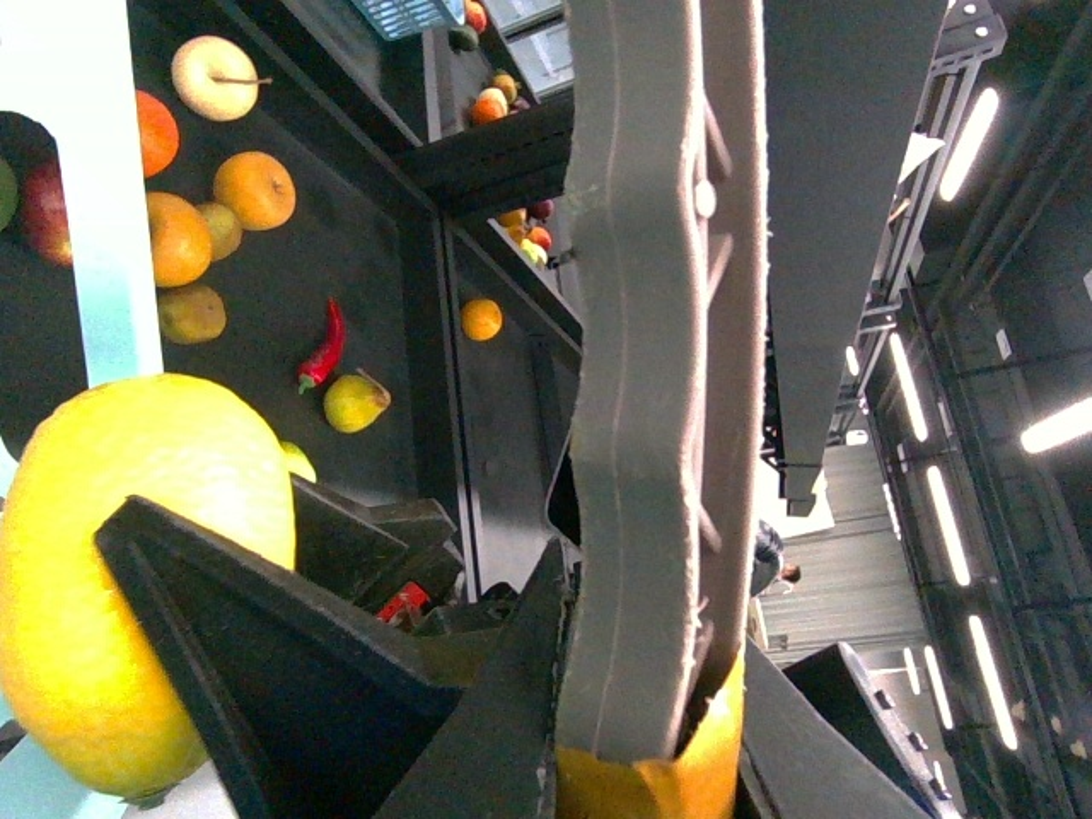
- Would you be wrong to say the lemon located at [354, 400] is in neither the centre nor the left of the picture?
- Yes
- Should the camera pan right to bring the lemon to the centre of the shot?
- No
